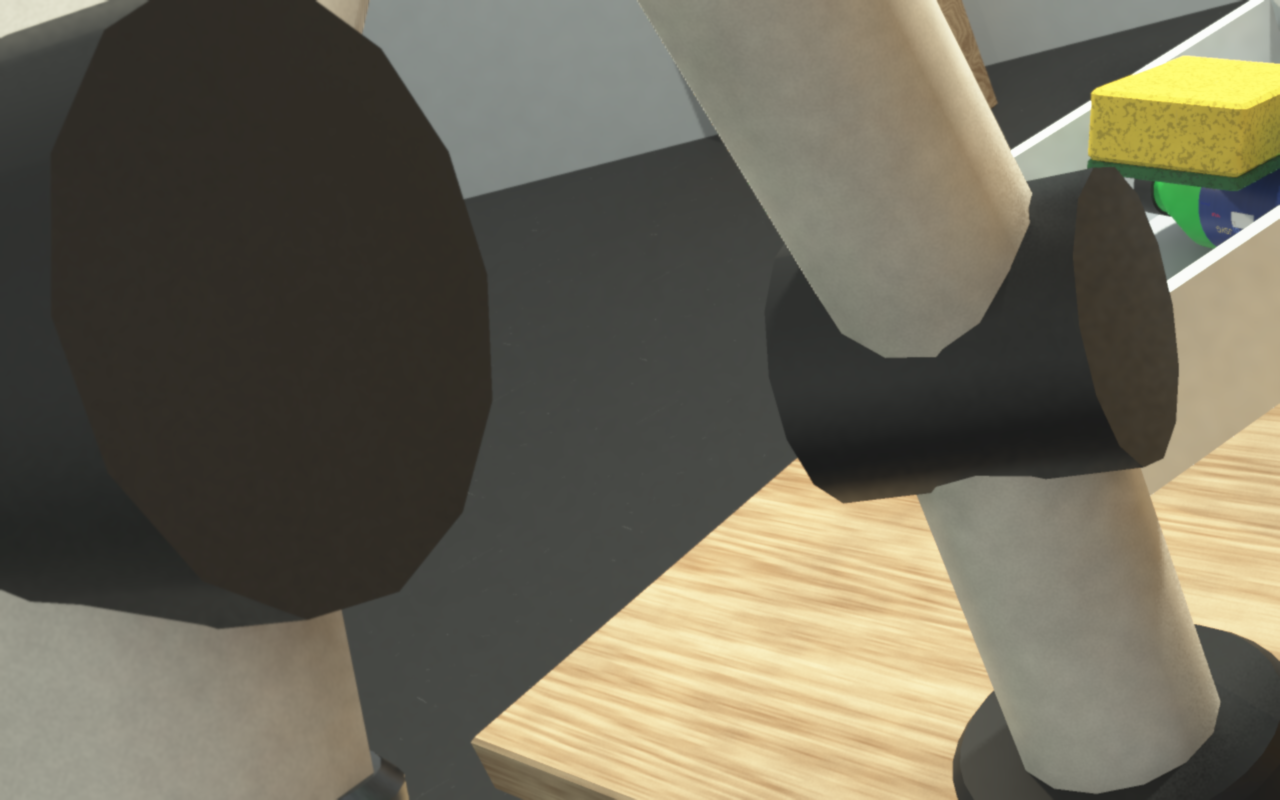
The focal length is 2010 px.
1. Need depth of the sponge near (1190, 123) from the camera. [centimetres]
86.7
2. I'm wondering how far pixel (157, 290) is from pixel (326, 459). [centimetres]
3.5
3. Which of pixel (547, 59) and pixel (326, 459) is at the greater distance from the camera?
pixel (547, 59)
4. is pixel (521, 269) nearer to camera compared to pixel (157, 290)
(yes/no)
no
